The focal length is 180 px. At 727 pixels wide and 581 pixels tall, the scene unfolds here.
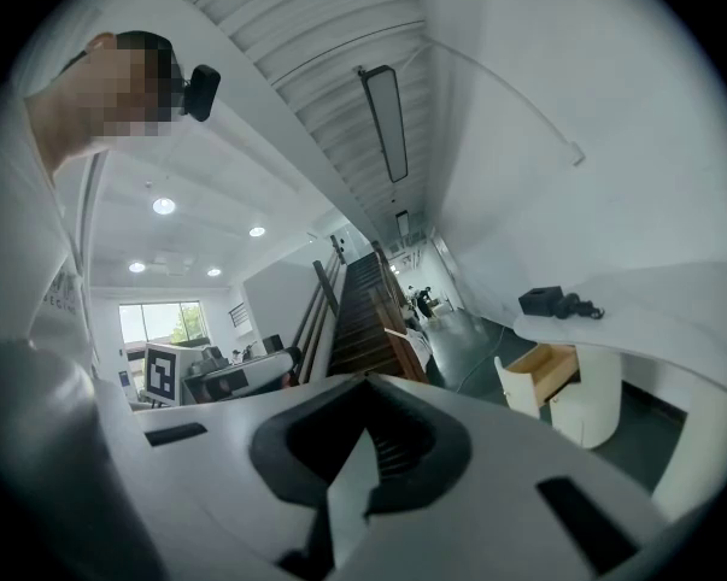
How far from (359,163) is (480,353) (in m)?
2.720

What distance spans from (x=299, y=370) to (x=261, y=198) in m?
5.147

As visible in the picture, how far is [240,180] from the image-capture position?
385.0 cm

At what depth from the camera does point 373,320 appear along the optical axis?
3.100m

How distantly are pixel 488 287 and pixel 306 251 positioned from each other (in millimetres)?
3743

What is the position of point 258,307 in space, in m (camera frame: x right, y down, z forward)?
(-1.277, 0.217, 2.049)

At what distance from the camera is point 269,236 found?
21.015ft

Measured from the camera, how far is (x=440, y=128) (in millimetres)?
1299

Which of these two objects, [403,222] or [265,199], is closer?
[403,222]

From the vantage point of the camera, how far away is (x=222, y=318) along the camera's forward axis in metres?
6.768

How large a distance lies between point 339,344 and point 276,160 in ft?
15.430

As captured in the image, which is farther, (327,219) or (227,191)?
(327,219)

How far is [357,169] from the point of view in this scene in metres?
1.815

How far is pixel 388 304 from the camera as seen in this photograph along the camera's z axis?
152.7 centimetres

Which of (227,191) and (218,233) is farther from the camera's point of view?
(218,233)

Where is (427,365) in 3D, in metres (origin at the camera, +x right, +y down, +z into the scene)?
(0.944, 1.124, 2.518)

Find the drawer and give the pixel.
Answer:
(543, 370)

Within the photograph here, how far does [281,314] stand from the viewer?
237.3 cm
